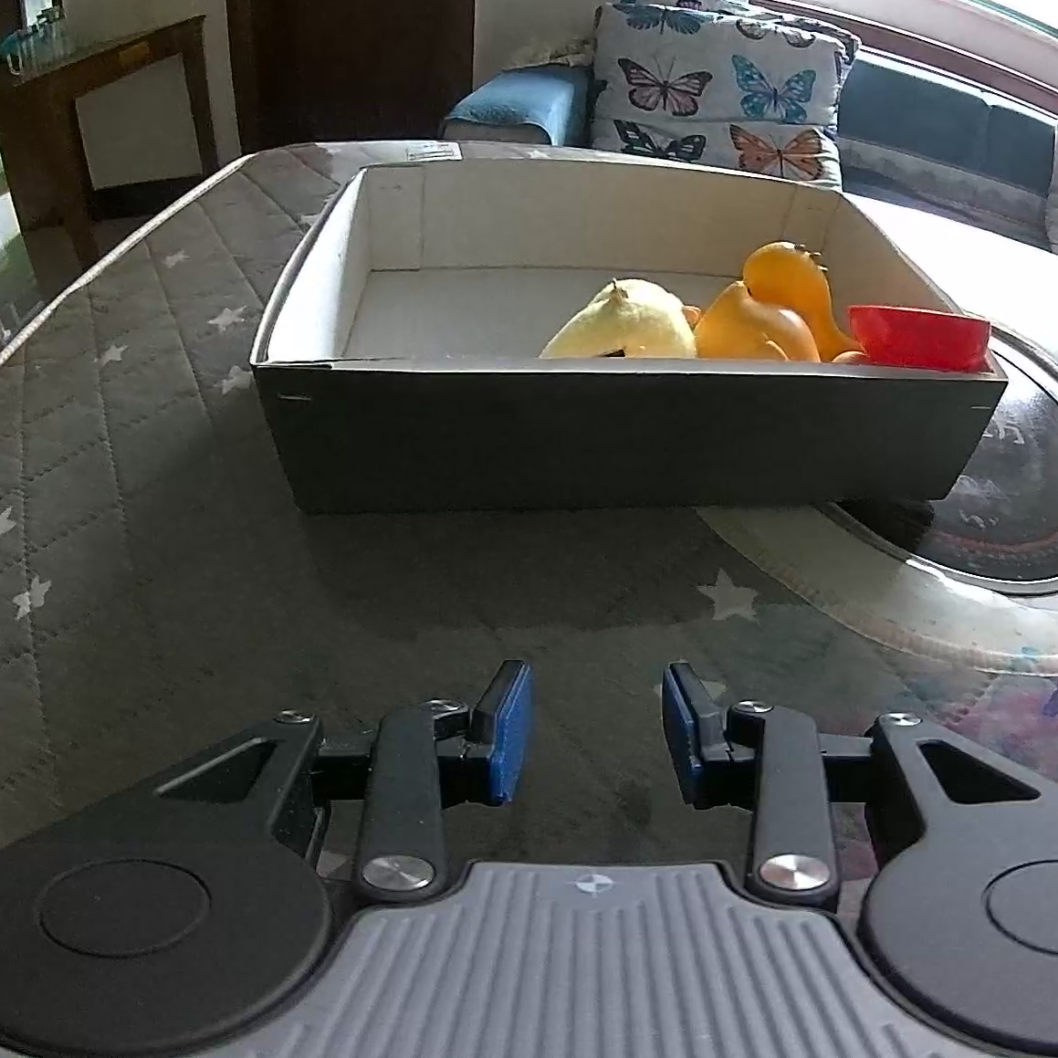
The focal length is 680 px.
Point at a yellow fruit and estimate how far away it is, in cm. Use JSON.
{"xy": [737, 327], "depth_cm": 26.1}
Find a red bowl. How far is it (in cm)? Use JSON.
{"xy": [899, 335], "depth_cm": 22.8}
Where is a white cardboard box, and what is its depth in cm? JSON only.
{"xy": [407, 389], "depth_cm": 19.8}
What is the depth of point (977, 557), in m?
0.26
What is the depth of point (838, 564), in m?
0.25
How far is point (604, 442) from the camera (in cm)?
22.5
